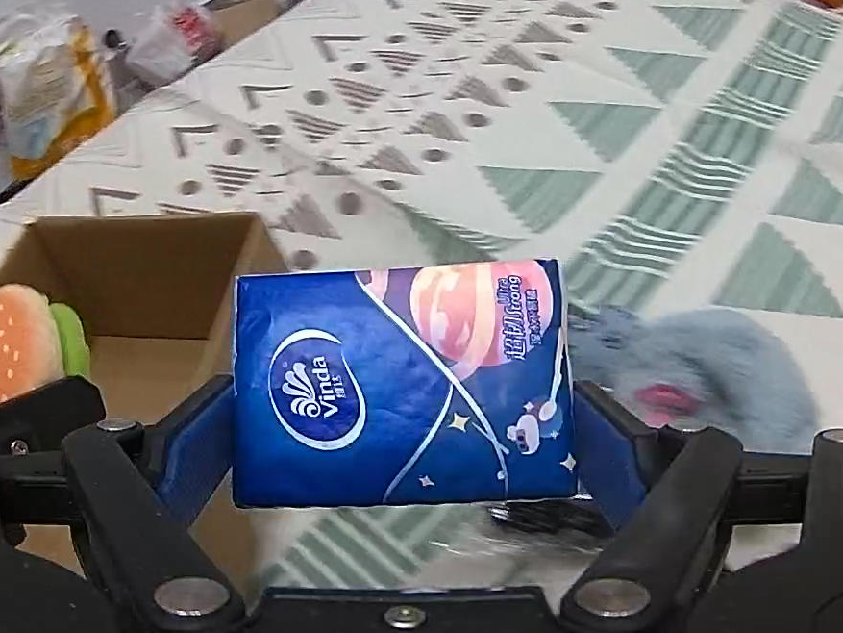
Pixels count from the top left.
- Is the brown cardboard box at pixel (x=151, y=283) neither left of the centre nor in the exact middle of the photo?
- No
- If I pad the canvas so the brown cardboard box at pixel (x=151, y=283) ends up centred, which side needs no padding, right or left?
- Right
